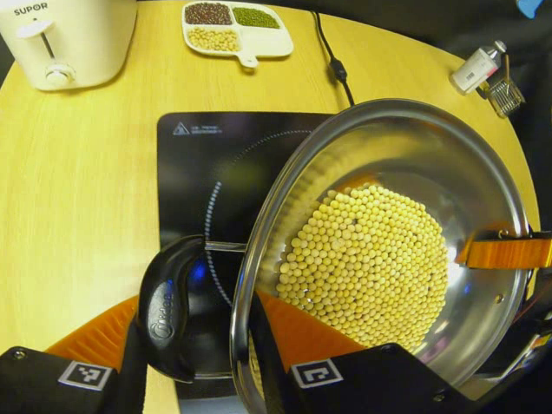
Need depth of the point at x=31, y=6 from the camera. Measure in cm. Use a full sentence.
The estimated depth of the point at x=31, y=6 from the camera is 9.7 cm.

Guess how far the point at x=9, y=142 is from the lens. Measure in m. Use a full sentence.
Along the camera's viewing axis, the point at x=9, y=142 is 0.191 m out.

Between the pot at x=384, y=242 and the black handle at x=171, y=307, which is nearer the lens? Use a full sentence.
Looking at the black handle at x=171, y=307 and the pot at x=384, y=242, the camera sits closer to the black handle.

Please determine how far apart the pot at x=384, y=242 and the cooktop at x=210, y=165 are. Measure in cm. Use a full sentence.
The direct distance between the pot at x=384, y=242 and the cooktop at x=210, y=165 works out to 16.6 cm.

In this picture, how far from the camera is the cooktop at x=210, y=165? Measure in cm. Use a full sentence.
Looking through the camera, the cooktop at x=210, y=165 is about 21.7 cm away.

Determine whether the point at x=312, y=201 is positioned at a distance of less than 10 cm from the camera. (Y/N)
N

